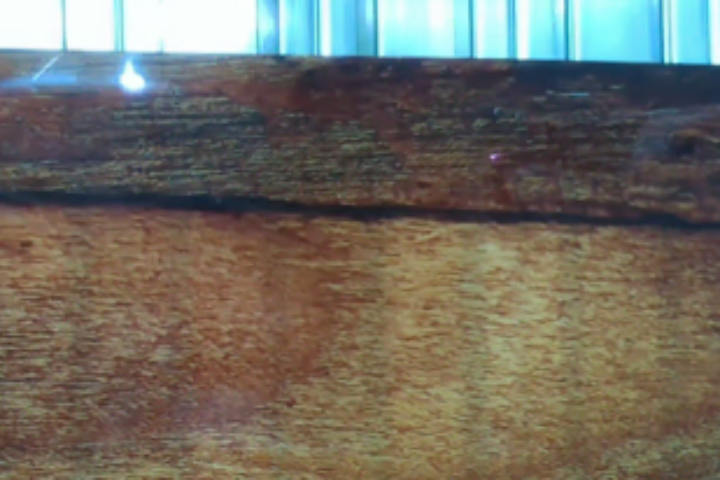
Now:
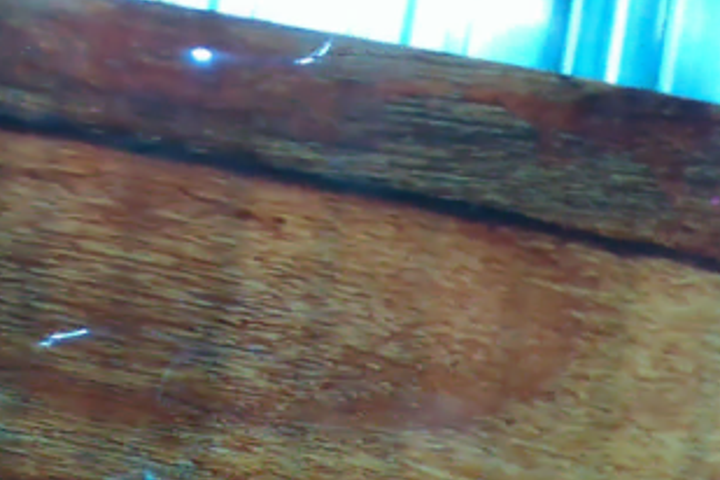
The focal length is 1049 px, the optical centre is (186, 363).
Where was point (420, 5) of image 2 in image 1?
[130, 10]
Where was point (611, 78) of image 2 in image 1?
[326, 50]
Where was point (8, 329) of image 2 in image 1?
out of view
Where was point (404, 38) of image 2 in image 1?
[118, 44]
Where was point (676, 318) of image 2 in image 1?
[430, 273]
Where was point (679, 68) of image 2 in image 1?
[390, 31]
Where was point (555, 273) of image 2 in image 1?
[307, 250]
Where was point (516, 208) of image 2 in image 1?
[257, 192]
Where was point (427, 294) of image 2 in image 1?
[187, 292]
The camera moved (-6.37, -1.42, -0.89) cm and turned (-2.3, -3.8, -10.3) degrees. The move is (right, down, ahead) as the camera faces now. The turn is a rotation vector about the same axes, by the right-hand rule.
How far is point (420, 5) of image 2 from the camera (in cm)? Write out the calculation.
In image 1: (130, 10)
Lens distortion: small
Without the rotation = (130, 10) rotated by (2.3, 3.8, 10.3) degrees = (268, -36)
Shift in x = 268 - 420 = -152 px
Pixels from centre = 268 - 186 = 82 px
Depth = (focal length × move right - pixels from centre × move ahead) / shift = (1049 × (-6.37) - 82 × (-0.89)) / (-152) = (-6682.13 - (-72.98)) / (-152) = -6609.15 / (-152) = 43.5 cm
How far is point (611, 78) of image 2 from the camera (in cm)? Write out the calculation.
In image 1: (326, 50)
Lens distortion: small
Without the rotation = (326, 50) rotated by (2.3, 3.8, 10.3) degrees = (459, 37)
Shift in x = 459 - 611 = -152 px
Pixels from centre = 459 - 186 = 273 px
Depth = (focal length × move right - pixels from centre × move ahead) / shift = (1049 × (-6.37) - 273 × (-0.89)) / (-152) = (-6682.13 - (-242.97)) / (-152) = -6439.16 / (-152) = 42.4 cm
